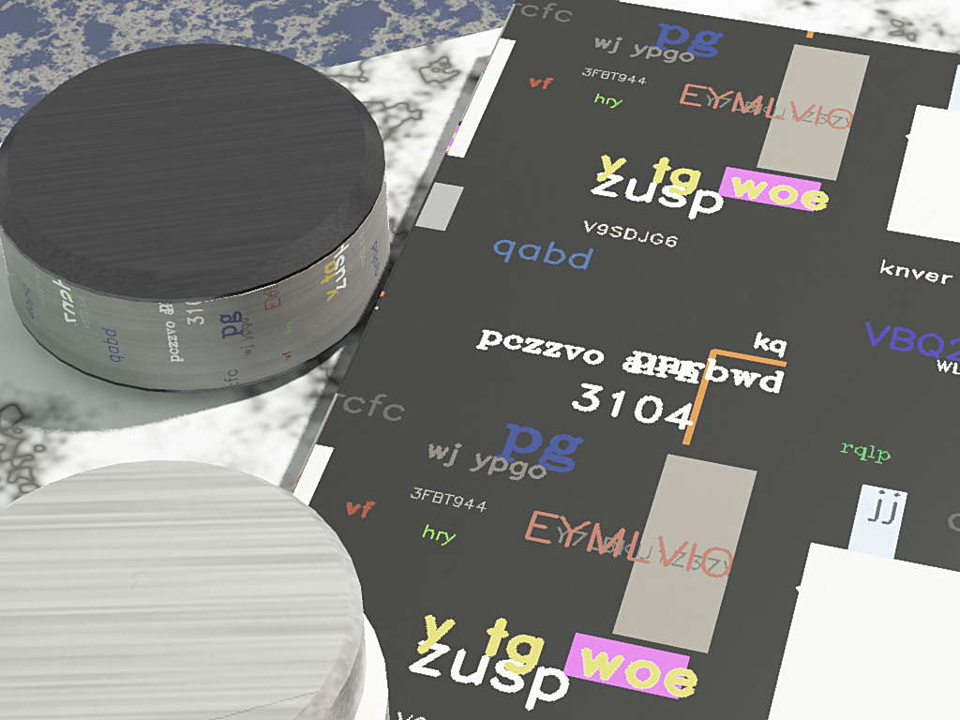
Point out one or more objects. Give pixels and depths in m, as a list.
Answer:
- can [194,217]: 0.501 m

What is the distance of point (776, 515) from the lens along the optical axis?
46.0 cm

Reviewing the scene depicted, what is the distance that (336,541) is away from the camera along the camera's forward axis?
35.3cm

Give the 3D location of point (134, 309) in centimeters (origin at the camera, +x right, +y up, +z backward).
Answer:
(-7.1, 1.0, -49.2)

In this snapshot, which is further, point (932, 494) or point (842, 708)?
point (932, 494)

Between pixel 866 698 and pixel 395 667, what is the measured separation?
85 mm

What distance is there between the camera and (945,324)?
498 mm

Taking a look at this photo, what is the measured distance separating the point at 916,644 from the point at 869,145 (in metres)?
0.143

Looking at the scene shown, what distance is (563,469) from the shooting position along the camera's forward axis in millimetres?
470

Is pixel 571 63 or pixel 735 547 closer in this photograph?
pixel 735 547

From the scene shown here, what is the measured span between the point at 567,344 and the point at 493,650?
0.081 m

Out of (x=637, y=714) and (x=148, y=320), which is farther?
(x=148, y=320)

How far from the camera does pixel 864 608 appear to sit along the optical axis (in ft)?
1.455

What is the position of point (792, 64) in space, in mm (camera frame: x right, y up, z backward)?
(73, 69, -561)

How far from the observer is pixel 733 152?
1.767 ft

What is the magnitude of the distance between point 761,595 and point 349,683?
0.130 metres

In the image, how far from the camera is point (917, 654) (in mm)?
436

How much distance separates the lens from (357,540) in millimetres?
457
